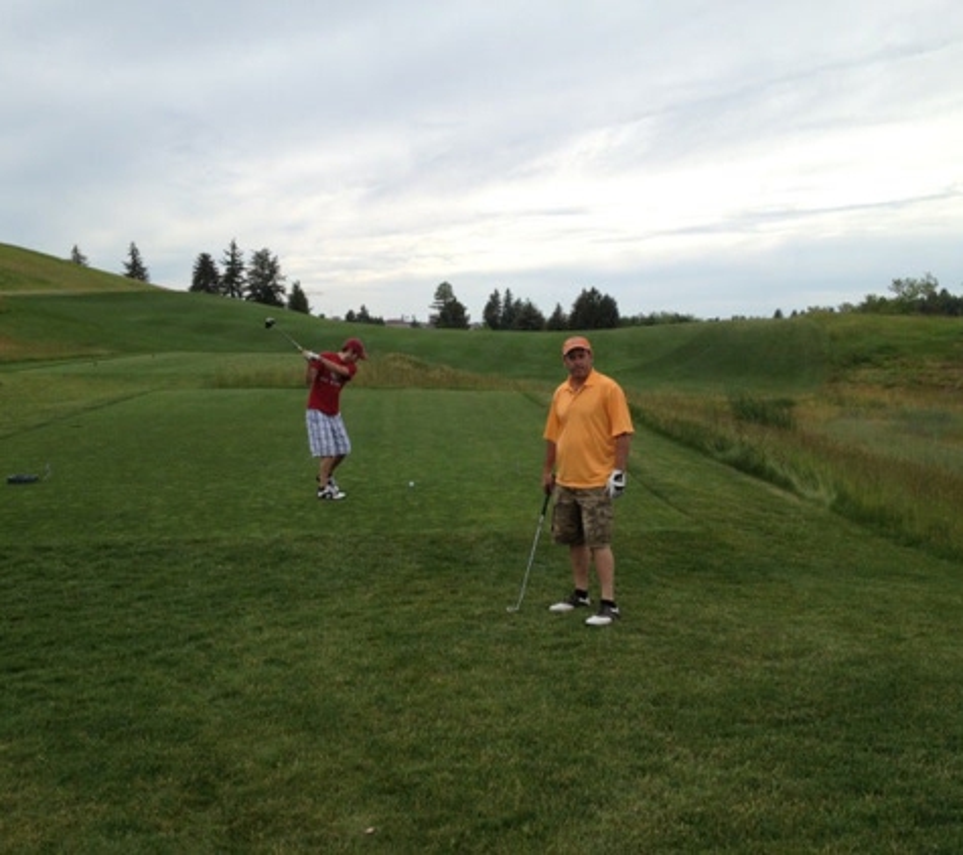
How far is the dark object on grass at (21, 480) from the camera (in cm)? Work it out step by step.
Opposite edges: (6, 479), (40, 479)
Actual span ~ 39.1 cm
Apparent span = 40 - 6 = 34 px
Focal length ~ 930 px
Distance = focal length * actual span / apparent span = 930 * 39.1 / 34 = 1069.5 cm
